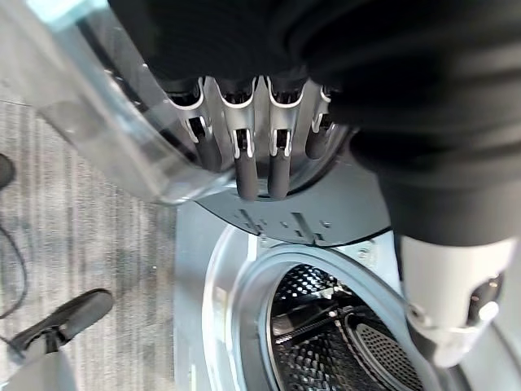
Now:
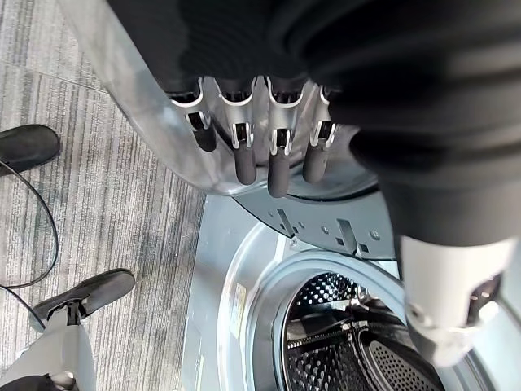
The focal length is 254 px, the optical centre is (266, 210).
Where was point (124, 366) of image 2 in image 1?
[115, 387]
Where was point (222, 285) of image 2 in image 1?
[202, 291]
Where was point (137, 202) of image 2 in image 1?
[105, 219]
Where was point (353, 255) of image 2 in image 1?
[314, 244]
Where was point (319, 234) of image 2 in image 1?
[280, 228]
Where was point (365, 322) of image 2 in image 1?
[350, 307]
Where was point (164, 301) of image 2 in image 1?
[148, 316]
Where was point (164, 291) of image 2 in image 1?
[147, 305]
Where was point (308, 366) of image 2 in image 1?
[300, 357]
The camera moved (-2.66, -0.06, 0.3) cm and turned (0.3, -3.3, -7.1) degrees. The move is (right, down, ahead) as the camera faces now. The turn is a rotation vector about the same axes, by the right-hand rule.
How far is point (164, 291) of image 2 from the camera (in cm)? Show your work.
Same point in image 1: (147, 305)
Lens distortion: small
Corrected for the turn = (147, 305) rotated by (-0.3, 3.3, 7.1) degrees = (154, 290)
Parallax in x = 154 - 164 = -10 px
Pixels from centre = 154 - 266 = -112 px
Depth = (focal length * move right - pixels from centre * move ahead) / parallax = (254 * (-2.66) - (-112) * 0.3) / (-10) = (-675.64 - (-33.6)) / (-10) = -642.04 / (-10) = 64.2 cm
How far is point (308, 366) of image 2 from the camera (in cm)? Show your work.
Same point in image 1: (300, 357)
Lens distortion: small
Corrected for the turn = (300, 357) rotated by (-0.3, 3.3, 7.1) degrees = (296, 364)
Parallax in x = 296 - 308 = -12 px
Pixels from centre = 296 - 266 = 30 px
Depth = (focal length * move right - pixels from centre * move ahead) / parallax = (254 * (-2.66) - 30 * 0.3) / (-12) = (-675.64 - 9) / (-12) = -684.64 / (-12) = 57.1 cm
